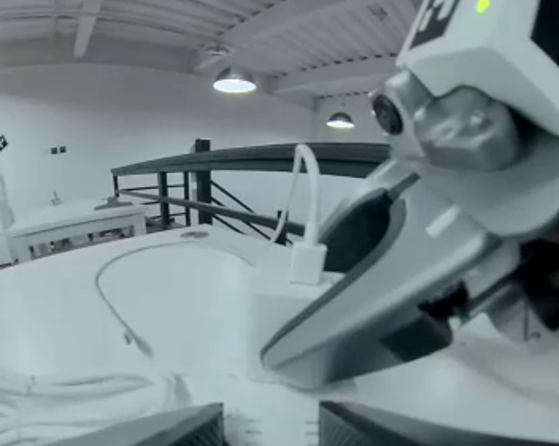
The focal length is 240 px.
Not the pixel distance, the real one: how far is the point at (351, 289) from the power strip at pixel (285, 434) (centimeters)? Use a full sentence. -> The 3D distance between the point at (351, 289) and the power strip at pixel (285, 434) comes to 7.8 cm.
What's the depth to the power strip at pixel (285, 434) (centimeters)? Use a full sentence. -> Relative to the camera, the power strip at pixel (285, 434) sits at a depth of 8.5 cm.
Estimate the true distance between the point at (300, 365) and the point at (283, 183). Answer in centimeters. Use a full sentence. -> The distance of the point at (300, 365) from the point at (283, 183) is about 520.1 cm.
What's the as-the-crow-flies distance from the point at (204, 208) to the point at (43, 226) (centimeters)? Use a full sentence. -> Between the point at (204, 208) and the point at (43, 226), the distance is 64.0 cm.
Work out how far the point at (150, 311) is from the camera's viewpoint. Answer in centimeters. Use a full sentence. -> The camera is separated from the point at (150, 311) by 21.7 cm.
